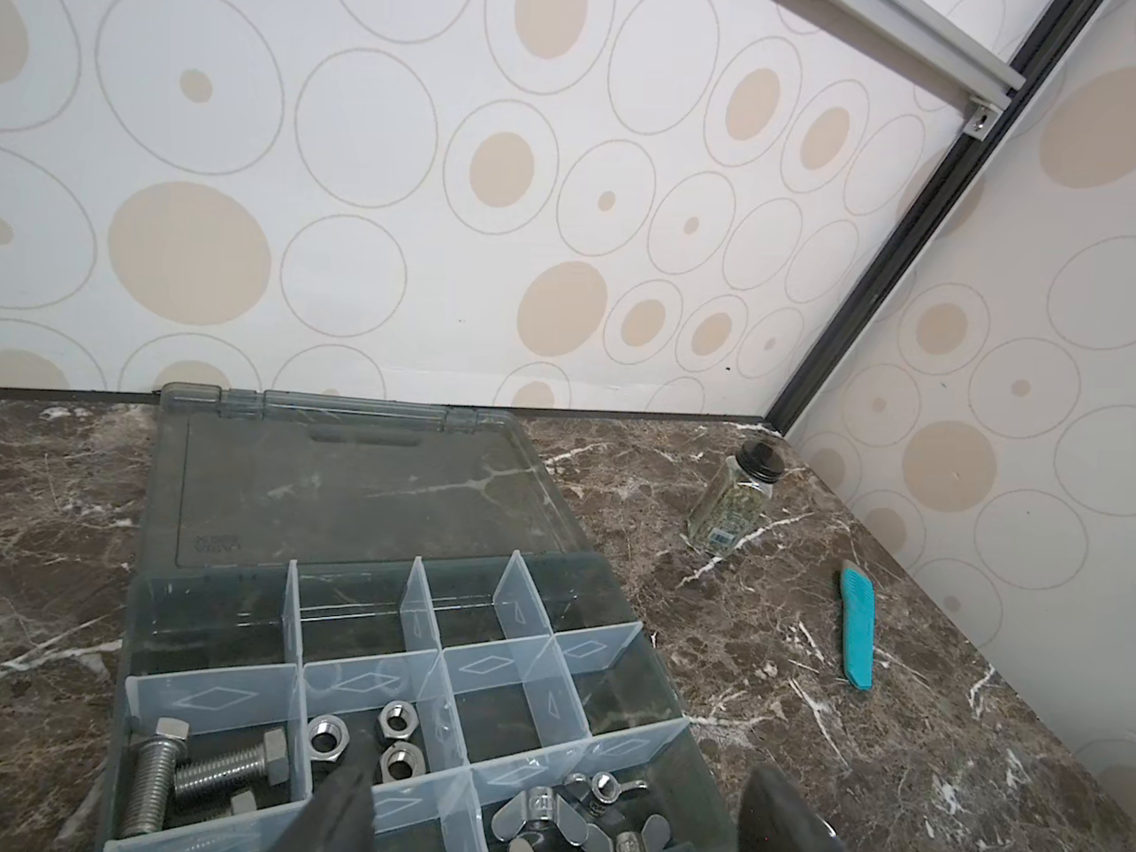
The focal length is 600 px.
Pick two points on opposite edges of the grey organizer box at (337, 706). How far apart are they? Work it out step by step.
Actual size: about 30.7 cm
Edges: (116, 688), (692, 737)
Size in pixels = sqrt((692 - 116)^2 + (737 - 688)^2) = 578 px
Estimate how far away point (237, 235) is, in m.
0.452
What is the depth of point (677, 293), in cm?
68.2
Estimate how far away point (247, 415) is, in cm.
48.2
